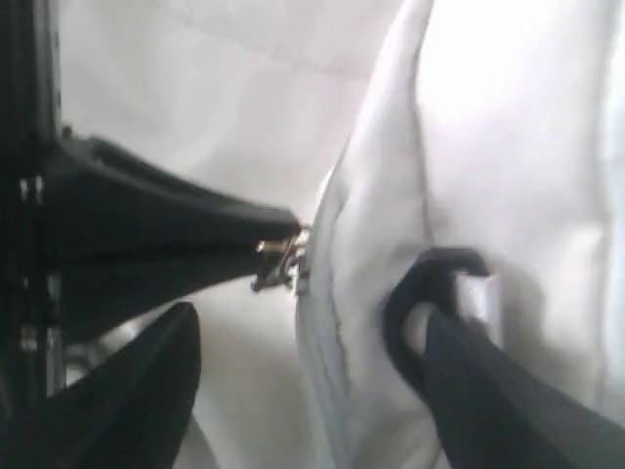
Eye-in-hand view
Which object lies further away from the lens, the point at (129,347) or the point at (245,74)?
The point at (245,74)
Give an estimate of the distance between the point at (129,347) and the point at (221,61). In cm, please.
About 18.8 cm
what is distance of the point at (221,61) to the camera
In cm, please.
About 24.9 cm
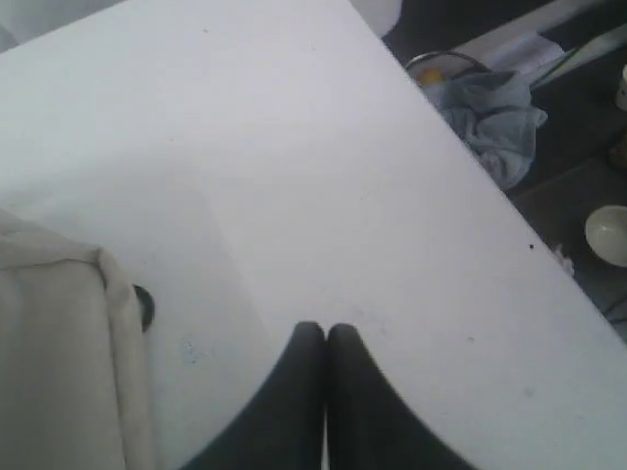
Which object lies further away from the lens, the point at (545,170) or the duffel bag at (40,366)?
The point at (545,170)
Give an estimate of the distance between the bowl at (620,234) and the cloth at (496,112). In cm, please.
About 33.8 cm
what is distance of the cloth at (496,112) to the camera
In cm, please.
About 101.7 cm
